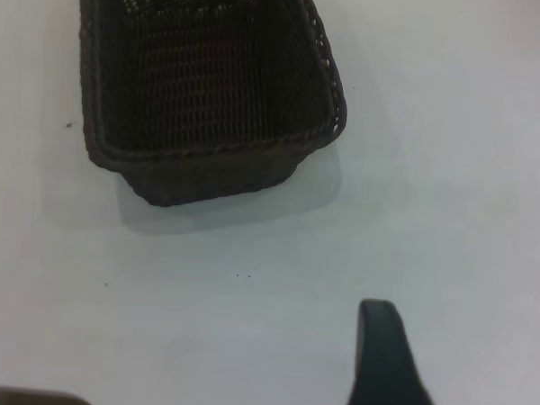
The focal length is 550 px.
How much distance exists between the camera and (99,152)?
362 mm

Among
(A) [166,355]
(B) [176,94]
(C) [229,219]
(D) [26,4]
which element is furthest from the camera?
(D) [26,4]

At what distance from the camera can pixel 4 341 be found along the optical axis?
0.41 m

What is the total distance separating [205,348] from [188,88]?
255 mm

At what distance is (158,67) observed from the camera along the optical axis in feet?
1.80

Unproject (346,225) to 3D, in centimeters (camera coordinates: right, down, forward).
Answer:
(6.6, 2.0, 47.2)

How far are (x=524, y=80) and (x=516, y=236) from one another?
0.18 m

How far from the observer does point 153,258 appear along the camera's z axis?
1.482 feet

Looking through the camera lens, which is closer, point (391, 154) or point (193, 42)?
point (391, 154)

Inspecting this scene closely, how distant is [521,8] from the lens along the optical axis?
618 mm

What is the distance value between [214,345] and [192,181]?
12.6 centimetres

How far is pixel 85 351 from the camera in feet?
1.35

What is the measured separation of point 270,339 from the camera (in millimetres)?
420

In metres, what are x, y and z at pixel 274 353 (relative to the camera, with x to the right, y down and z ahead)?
(0.003, 0.114, 0.415)

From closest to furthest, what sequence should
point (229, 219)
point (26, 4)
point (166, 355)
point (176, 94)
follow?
point (166, 355)
point (229, 219)
point (176, 94)
point (26, 4)

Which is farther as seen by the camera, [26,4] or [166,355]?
[26,4]

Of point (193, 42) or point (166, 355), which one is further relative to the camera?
point (193, 42)

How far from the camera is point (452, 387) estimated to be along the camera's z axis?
16.02 inches

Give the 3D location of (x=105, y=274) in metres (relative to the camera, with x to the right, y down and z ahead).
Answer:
(-0.133, 0.058, 0.444)

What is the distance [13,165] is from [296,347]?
11.73 inches

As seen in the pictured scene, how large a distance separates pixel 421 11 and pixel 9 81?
17.28 inches

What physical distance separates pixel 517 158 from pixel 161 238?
1.092ft

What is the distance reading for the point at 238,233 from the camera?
1.527 feet
